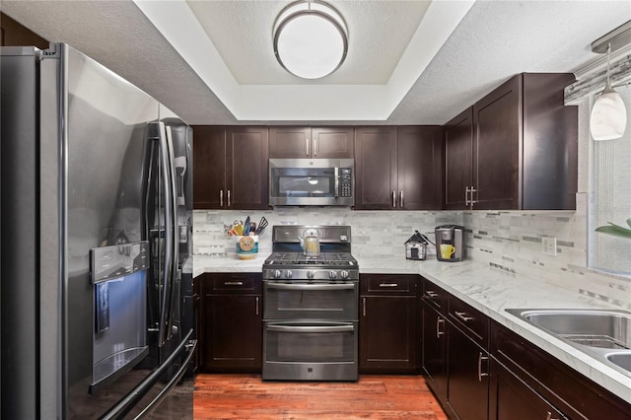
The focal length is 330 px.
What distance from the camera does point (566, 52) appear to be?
1626mm

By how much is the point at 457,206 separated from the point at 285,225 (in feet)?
5.24

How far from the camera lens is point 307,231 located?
3295mm

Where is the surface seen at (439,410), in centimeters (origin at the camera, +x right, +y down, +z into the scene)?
(85, 138, 229)

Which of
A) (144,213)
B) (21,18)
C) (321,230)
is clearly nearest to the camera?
(144,213)

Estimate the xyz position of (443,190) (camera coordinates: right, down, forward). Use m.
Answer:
(1.18, -0.18, 3.09)

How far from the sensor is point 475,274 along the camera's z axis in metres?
2.42

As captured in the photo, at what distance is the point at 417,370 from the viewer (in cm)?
275

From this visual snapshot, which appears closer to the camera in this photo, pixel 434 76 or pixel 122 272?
pixel 122 272

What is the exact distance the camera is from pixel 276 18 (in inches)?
72.9

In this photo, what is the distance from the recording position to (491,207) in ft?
7.07

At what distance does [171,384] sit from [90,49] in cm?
161

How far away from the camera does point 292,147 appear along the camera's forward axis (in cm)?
308

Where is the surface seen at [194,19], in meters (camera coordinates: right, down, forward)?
(-0.67, -1.05, 1.84)

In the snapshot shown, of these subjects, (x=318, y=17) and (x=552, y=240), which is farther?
(x=552, y=240)

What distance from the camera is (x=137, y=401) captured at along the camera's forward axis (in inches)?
44.3

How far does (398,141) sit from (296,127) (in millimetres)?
962

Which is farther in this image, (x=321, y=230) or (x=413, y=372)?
(x=321, y=230)

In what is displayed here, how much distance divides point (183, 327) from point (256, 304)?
124 centimetres

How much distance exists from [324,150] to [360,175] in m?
0.40

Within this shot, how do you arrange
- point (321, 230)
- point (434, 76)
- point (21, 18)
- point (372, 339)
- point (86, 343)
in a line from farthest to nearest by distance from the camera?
point (321, 230)
point (372, 339)
point (434, 76)
point (21, 18)
point (86, 343)

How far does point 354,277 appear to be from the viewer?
269 centimetres

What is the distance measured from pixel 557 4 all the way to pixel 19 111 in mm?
1805
